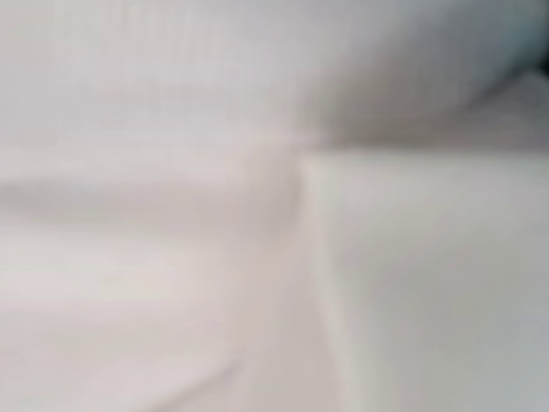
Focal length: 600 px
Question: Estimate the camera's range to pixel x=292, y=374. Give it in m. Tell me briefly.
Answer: Its depth is about 0.085 m.

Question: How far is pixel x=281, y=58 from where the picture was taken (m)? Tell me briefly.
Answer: It's roughly 0.077 m from the lens.

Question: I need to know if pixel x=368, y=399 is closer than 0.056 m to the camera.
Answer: No.

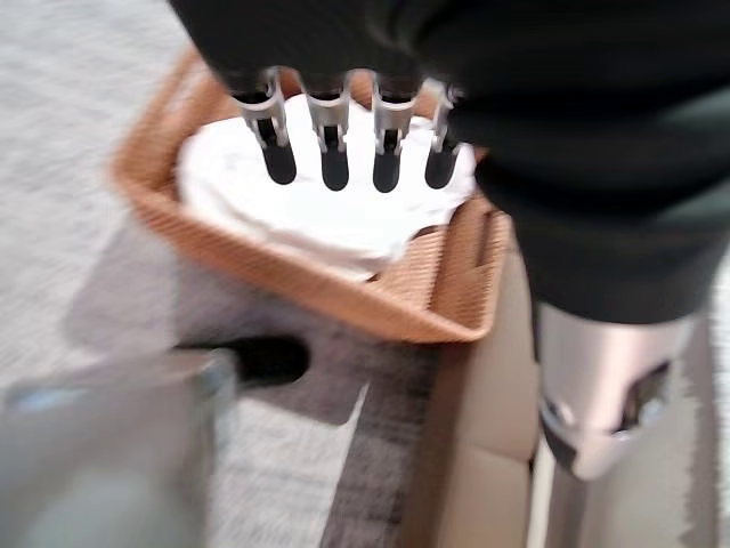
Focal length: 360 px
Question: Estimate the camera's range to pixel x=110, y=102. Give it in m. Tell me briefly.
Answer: Its depth is about 0.491 m.

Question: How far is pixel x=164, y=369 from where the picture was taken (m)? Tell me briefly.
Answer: It's roughly 0.283 m from the lens.

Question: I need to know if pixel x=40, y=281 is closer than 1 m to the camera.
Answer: Yes.

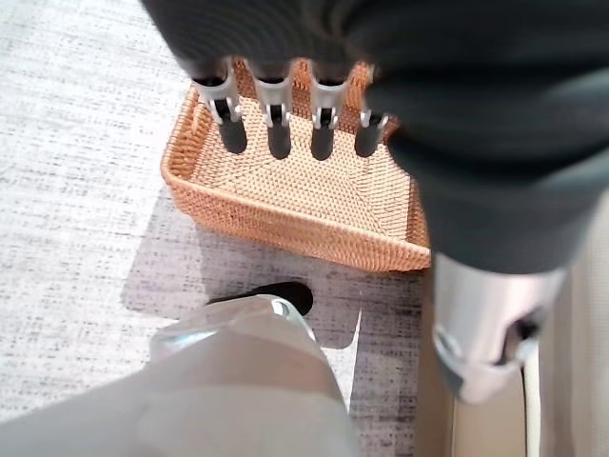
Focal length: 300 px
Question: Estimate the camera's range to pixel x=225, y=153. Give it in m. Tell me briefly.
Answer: Its depth is about 0.456 m.

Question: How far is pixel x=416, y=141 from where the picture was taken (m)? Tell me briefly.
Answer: It's roughly 0.070 m from the lens.

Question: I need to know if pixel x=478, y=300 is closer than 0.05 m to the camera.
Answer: No.

